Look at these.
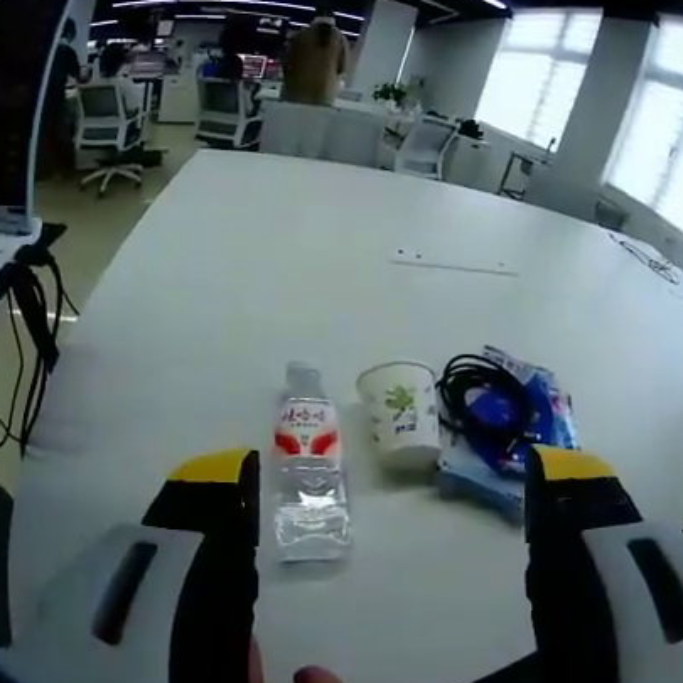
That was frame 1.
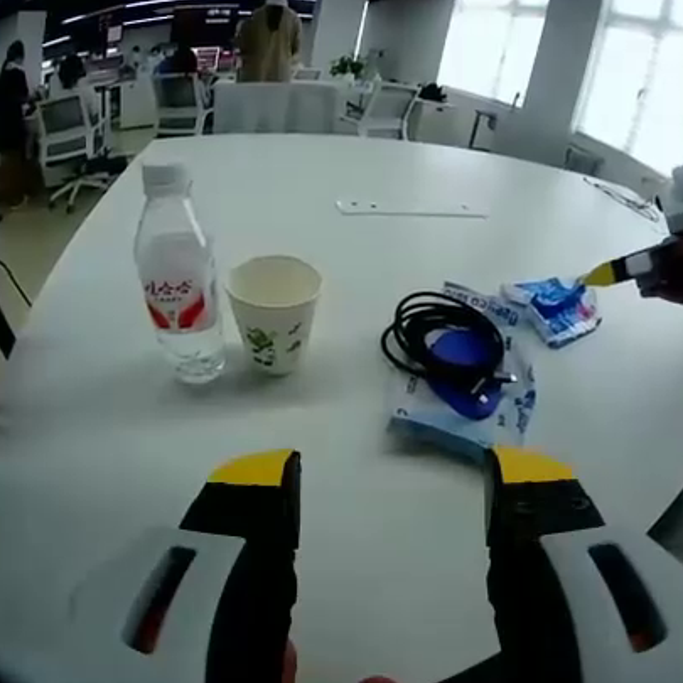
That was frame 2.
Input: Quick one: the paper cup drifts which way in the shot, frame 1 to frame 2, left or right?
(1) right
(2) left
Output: (2)
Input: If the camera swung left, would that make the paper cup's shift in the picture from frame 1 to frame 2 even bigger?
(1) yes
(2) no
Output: (2)
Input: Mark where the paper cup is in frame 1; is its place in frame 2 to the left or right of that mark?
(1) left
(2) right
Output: (1)
